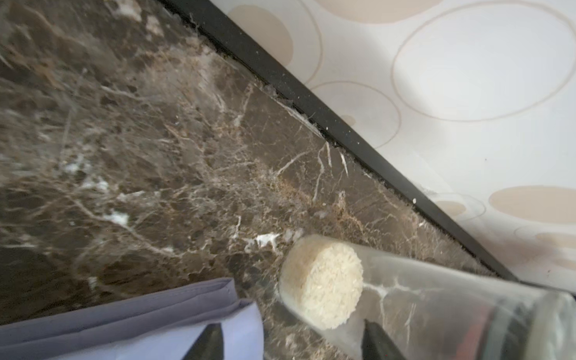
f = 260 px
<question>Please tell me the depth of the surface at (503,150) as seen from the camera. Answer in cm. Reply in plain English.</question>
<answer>It's 23.7 cm away.</answer>
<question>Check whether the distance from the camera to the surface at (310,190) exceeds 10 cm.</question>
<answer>yes</answer>
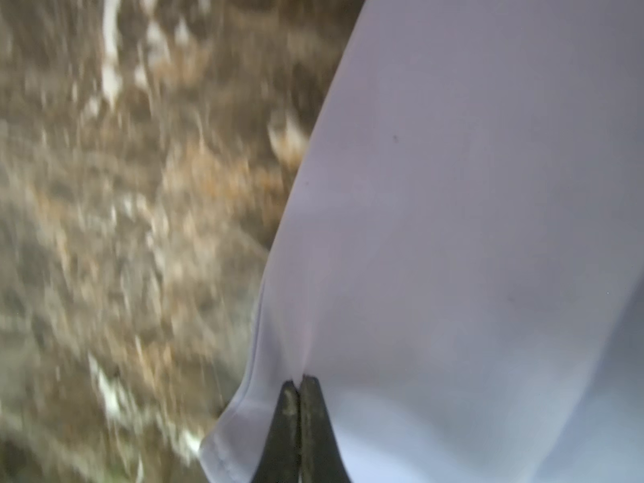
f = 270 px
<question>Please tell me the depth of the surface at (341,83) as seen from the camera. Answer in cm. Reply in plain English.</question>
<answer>It's 8.7 cm away.</answer>
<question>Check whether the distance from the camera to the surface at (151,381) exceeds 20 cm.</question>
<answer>no</answer>
